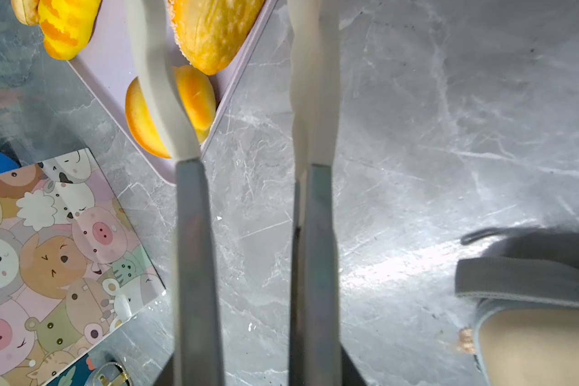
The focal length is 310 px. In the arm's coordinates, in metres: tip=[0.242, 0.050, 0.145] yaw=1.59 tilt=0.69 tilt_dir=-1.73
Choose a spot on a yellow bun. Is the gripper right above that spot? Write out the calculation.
Yellow bun: pixel (193, 84)
Spot straight below the gripper: (389, 196)
Error right in the picture ≈ -0.133 m
Error up in the picture ≈ 0.060 m
Picture right, in the arm's axes = (cos(yaw), sin(yaw)) = (cos(1.59), sin(1.59)) = (-0.019, 1.000)
Picture up, in the arm's axes = (-sin(yaw), cos(yaw)) = (-1.000, -0.019)
Move = error right * picture right + error up * picture up = -0.133 * (-0.019, 1.000) + 0.060 * (-1.000, -0.019) = (-0.057, -0.134) m
New position = tip + move = (0.242, 0.050) + (-0.057, -0.134) = (0.185, -0.084) m
Length of the move = sqrt((-0.057)^2 + (-0.134)^2) = 0.146 m
Lined up (within 0.02 m)? 0.146 >= 0.02, so no
